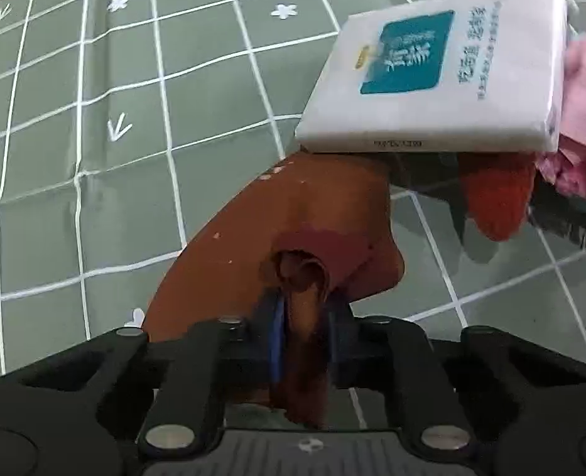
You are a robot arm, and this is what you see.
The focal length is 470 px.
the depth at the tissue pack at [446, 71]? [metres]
The depth is 0.144 metres.
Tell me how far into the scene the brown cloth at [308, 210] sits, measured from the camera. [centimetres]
Maybe 15.2 centimetres.
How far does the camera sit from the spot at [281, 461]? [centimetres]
That's 5.8 centimetres.
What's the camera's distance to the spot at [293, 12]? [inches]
About 9.0 inches from the camera.
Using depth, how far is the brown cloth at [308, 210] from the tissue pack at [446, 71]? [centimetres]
6.6 centimetres or so.
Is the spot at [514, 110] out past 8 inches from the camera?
No
